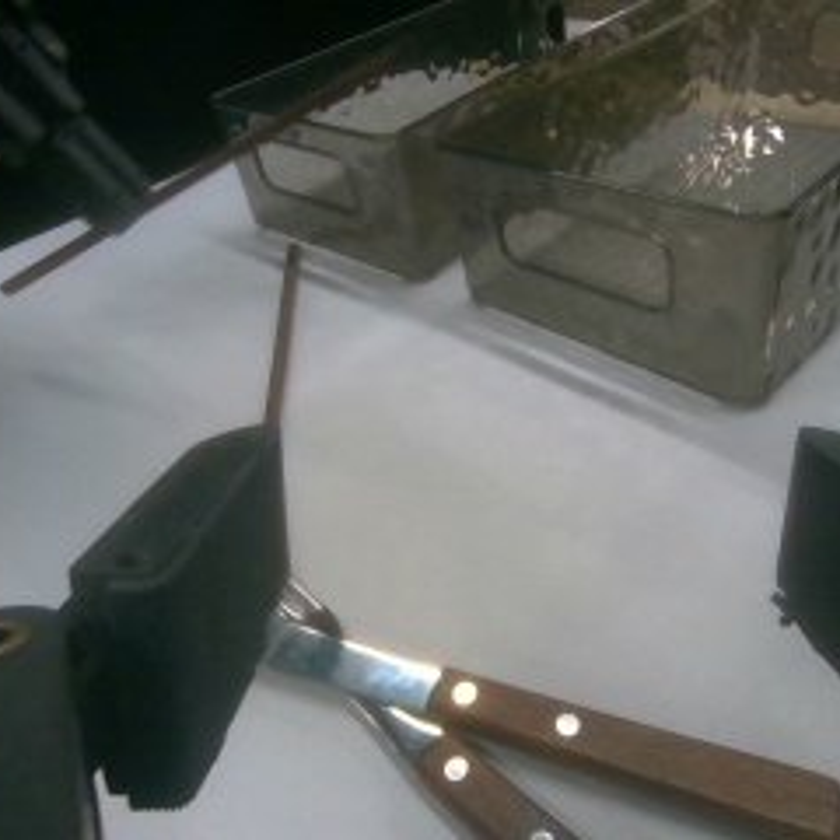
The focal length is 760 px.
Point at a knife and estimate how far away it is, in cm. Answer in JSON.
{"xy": [757, 792], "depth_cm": 16.8}
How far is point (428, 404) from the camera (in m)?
0.31
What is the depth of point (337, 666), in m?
0.22
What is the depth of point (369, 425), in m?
0.30
